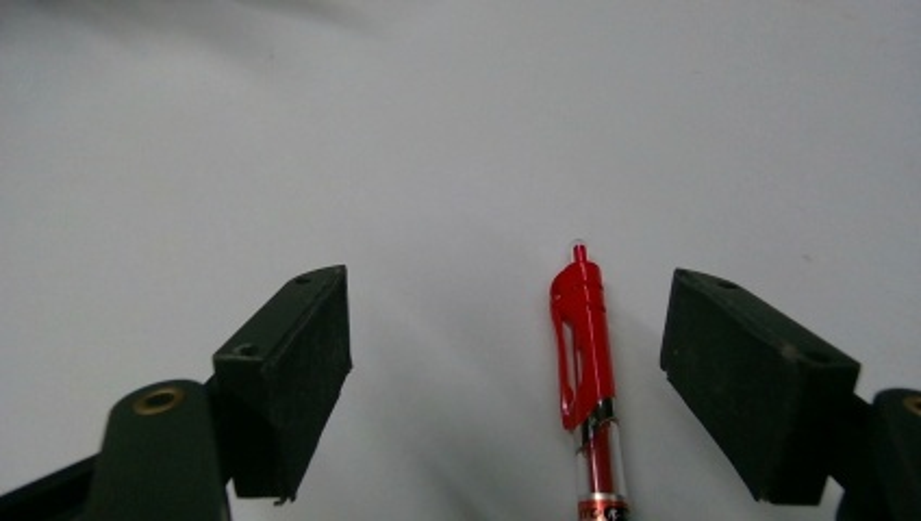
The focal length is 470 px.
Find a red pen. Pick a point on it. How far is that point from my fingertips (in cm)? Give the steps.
Where the fingertips would meet: at (496, 296), depth ≈ 11.2 cm
Red pen: at (576, 289), depth ≈ 13.9 cm
Forward = object depth - fingertip depth = 13.9 - 11.2 = 2.7 cm
Right of the fingertips ≈ 2.6 cm
Down from the fingertips ≈ 0.0 cm
Total distance = sqrt(forward^2 + right^2 + down^2) = sqrt(2.7^2 + 2.6^2 + 0.0^2) = 3.7 cm
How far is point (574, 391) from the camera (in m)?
0.125
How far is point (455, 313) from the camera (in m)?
0.148
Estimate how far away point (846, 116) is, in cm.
19.2
